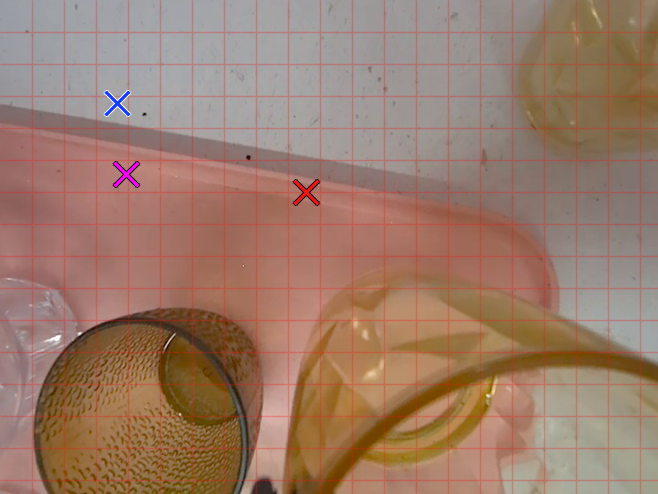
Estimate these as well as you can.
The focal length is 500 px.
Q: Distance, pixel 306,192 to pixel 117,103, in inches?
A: The estimated distance from pixel 117,103 to pixel 306,192 is 4 inches.
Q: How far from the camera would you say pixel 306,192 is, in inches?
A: Pixel 306,192 sits 9 inches from the camera.
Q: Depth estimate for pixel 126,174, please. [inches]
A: Pixel 126,174 lies at roughly 9 inches from the camera.
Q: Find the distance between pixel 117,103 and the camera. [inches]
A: Pixel 117,103 lies at roughly 9 inches from the camera.
